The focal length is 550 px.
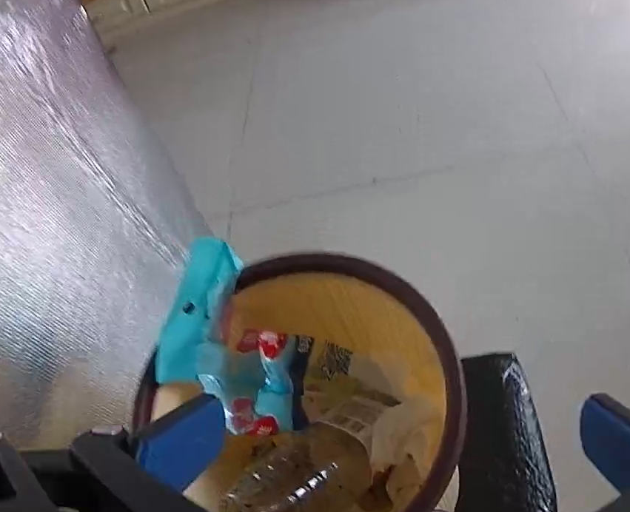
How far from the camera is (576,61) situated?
4.076ft

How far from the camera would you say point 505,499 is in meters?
0.513

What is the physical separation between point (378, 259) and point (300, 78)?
2.266 feet

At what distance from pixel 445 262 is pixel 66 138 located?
2.382 ft

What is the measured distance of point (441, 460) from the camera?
1.049 feet

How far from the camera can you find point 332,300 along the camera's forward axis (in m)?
0.451

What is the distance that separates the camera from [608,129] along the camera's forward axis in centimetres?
108.2

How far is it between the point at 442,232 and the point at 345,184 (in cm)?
26.0

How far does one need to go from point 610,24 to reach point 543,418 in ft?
3.776

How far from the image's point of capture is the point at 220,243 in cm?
42.7

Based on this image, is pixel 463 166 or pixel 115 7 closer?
pixel 463 166

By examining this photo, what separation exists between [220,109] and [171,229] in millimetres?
953

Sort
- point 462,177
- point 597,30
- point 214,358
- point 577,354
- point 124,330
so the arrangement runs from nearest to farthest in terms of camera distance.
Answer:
1. point 214,358
2. point 124,330
3. point 577,354
4. point 462,177
5. point 597,30

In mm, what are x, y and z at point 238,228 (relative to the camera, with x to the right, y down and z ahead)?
(-170, -61, 1222)

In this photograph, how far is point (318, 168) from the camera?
1.259 m

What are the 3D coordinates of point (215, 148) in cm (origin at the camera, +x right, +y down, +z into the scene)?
(-26.7, -28.0, 142.2)

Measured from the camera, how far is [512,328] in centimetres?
89.7

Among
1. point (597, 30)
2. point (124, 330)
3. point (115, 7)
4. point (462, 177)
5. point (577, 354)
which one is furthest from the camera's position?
point (115, 7)

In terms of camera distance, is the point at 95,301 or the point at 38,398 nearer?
the point at 38,398

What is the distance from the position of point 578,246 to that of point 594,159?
236mm

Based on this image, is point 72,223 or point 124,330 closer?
point 72,223

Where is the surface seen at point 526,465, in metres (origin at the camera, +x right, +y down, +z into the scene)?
(0.220, 0.227, 0.531)

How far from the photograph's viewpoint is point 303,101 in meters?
1.425
